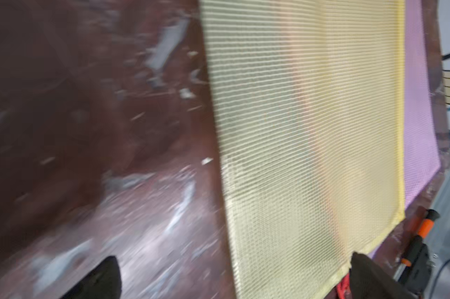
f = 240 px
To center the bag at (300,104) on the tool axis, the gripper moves 5 cm to the right and 2 cm up.
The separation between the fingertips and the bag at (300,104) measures 13 cm.
